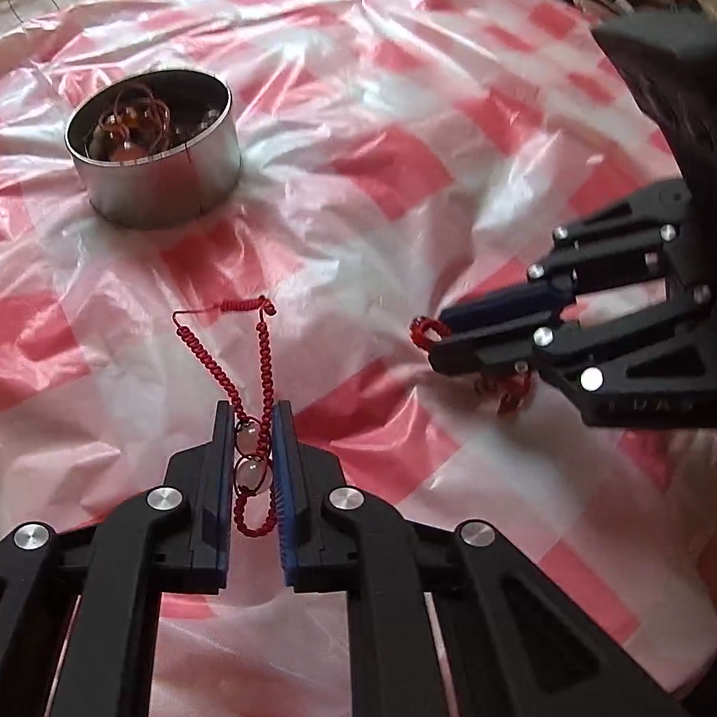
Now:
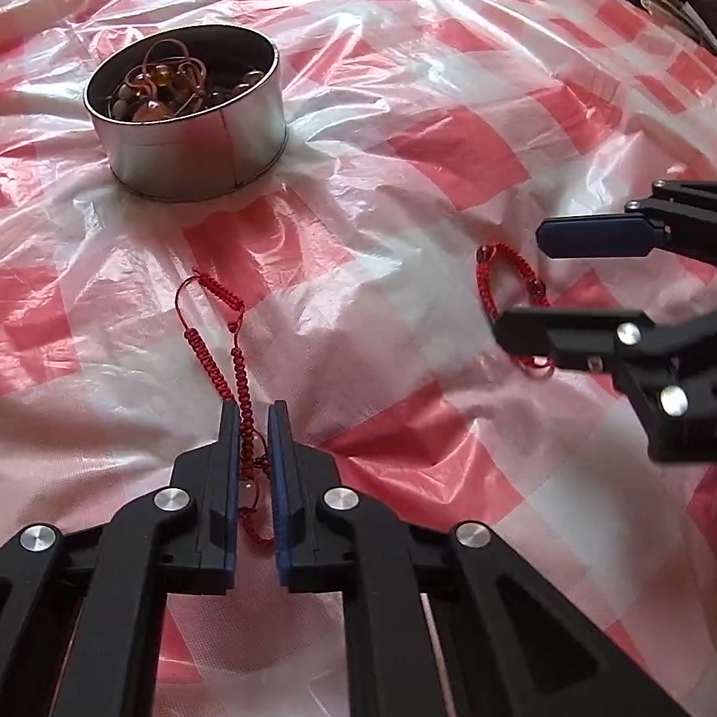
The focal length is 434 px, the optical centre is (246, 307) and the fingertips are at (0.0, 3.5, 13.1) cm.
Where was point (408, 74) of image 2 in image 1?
[346, 99]
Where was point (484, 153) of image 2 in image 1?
[414, 165]
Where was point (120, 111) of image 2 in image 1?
[95, 150]
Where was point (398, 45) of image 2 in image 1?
[337, 72]
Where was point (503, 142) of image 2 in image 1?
[432, 153]
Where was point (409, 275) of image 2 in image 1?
[351, 276]
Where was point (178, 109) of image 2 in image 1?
[148, 148]
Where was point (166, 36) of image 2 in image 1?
[132, 82]
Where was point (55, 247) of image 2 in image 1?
[52, 274]
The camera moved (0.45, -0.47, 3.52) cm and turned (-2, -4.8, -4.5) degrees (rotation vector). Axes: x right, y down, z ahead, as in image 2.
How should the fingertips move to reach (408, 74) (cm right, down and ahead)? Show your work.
Match in image 1: (346, 99)
Lens distortion: too large to triangulate
Depth ≈ 22.3 cm
Right of the camera ≈ 9.8 cm
Down from the camera ≈ -14.2 cm
From the fingertips = (right, down, depth) − fingertips = (9.8, -14.2, 22.3) − (0.0, 3.5, 13.1) = (9.8, -17.7, 9.2) cm
Between the fingers? no
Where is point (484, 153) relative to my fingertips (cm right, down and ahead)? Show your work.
Match in image 1: (414, 165)
Lens distortion: too large to triangulate
Depth ≈ 18.4 cm
Right of the camera ≈ 11.9 cm
Down from the camera ≈ -7.7 cm
From the fingertips = (right, down, depth) − fingertips = (11.9, -7.7, 18.4) − (0.0, 3.5, 13.1) = (11.9, -11.2, 5.3) cm
Between the fingers? no
